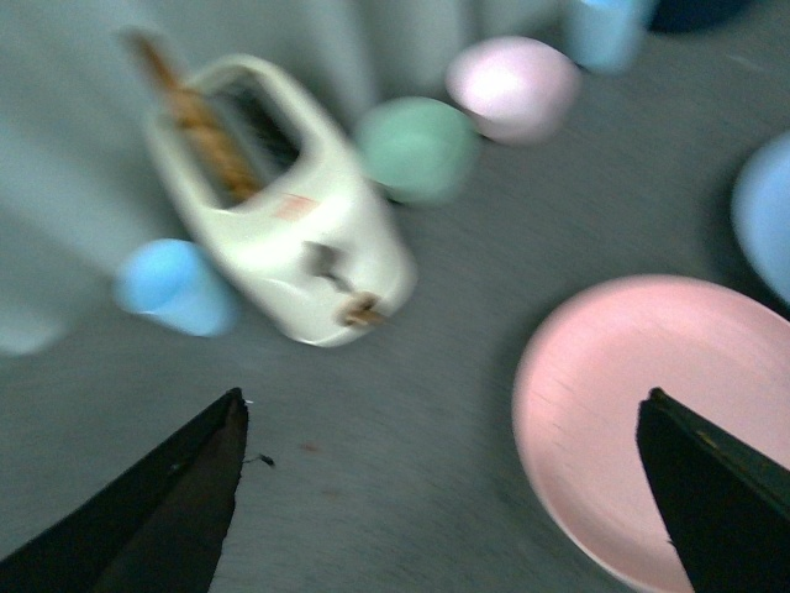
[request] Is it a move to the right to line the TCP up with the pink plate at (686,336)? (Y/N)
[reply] Y
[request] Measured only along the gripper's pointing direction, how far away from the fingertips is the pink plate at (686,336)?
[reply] around 0.252 m
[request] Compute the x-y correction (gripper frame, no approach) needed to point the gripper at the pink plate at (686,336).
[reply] right by 0.229 m; down by 0.152 m
